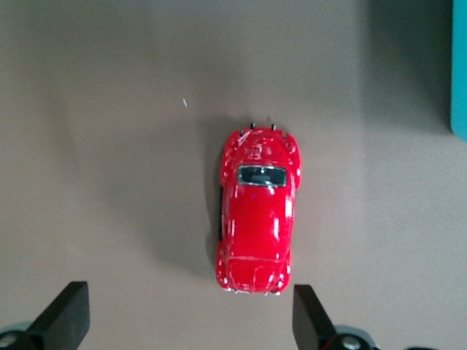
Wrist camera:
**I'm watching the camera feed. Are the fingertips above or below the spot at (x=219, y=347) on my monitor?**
In the camera image, the fingertips are above the spot at (x=219, y=347).

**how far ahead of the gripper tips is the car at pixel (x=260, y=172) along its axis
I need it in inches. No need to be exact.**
Approximately 1 inch.

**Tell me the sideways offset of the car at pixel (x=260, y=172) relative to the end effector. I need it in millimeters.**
Around 34 millimeters right.

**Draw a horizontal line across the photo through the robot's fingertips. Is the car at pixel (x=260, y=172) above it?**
Yes.

